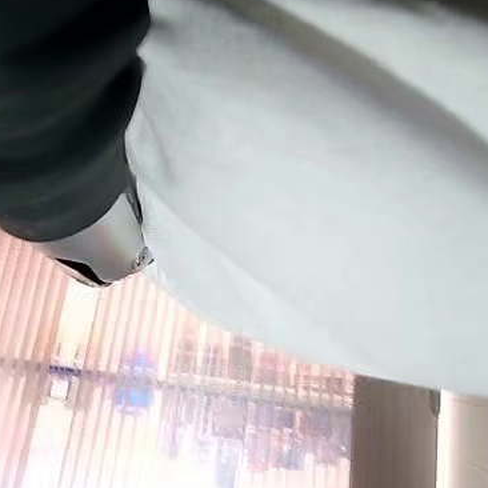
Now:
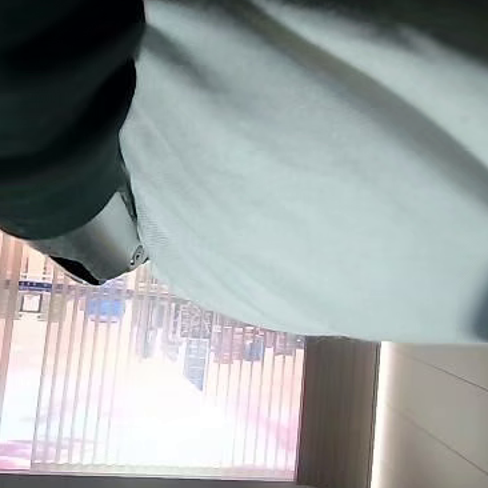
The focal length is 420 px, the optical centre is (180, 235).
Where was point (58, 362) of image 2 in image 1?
[80, 454]
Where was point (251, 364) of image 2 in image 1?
[289, 474]
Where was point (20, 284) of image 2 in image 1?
[51, 368]
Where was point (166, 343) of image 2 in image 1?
[195, 442]
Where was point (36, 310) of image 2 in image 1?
[64, 396]
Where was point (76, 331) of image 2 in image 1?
[102, 421]
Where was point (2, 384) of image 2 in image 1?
[21, 476]
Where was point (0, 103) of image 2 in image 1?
on the gripper
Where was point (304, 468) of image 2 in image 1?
out of view
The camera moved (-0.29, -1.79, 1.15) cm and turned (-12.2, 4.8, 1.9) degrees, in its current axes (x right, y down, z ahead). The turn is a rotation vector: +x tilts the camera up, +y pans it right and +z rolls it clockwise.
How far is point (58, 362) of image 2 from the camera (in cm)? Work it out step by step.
Same point in image 1: (80, 454)
Lens distortion: small
Without the rotation = (80, 454) rotated by (12.2, -4.8, -1.9) degrees = (57, 357)
Parallax in y = 357 − 362 = -5 px, too small to triangulate
Depth ≈ 168.4 cm
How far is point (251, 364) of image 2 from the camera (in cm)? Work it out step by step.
Same point in image 1: (289, 474)
Lens distortion: small
Without the rotation = (289, 474) rotated by (12.2, -4.8, -1.9) degrees = (250, 361)
Parallax in y = 361 − 364 = -3 px, too small to triangulate
Depth ≈ 176.5 cm
